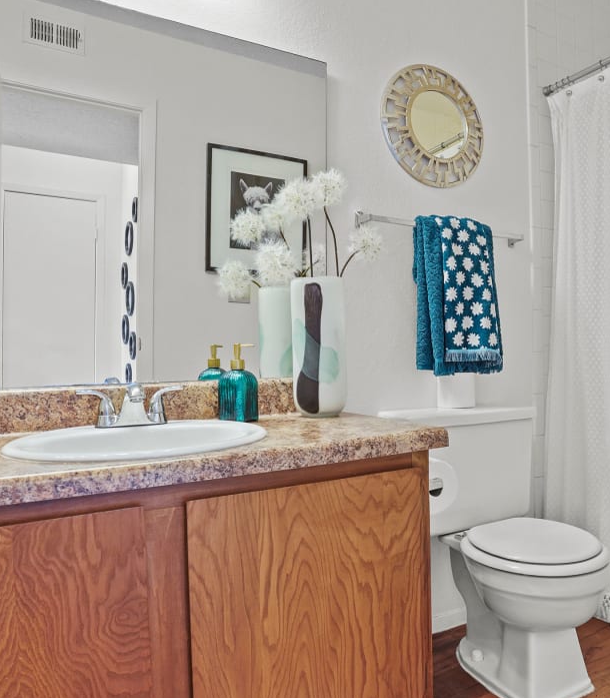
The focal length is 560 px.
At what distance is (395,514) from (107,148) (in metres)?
1.09

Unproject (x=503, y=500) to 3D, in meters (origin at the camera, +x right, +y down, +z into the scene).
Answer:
(0.65, 0.50, 1.82)

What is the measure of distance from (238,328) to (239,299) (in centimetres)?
8

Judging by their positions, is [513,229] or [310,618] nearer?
[310,618]

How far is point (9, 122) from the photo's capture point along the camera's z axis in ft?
4.17

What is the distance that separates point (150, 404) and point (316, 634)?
606 millimetres

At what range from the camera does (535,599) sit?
1384mm

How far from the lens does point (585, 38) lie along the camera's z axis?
240 centimetres

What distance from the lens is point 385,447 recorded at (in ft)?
3.64

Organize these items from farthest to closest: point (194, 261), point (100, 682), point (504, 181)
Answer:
point (504, 181), point (194, 261), point (100, 682)

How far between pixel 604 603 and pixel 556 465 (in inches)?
19.5

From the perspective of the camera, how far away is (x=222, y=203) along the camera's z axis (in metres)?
1.53

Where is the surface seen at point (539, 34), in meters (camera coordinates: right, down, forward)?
(0.93, -1.24, 2.25)

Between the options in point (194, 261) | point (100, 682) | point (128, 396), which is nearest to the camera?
point (100, 682)

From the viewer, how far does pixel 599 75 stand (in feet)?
6.65

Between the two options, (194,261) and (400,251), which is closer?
(194,261)

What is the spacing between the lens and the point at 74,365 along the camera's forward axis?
132 centimetres

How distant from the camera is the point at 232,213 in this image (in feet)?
5.08

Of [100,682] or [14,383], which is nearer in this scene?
[100,682]

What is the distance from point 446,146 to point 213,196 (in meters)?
0.94

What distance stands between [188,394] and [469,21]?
1724 mm

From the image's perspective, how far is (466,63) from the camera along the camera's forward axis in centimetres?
207

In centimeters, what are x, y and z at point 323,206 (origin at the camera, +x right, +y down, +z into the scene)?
(5, -40, 159)
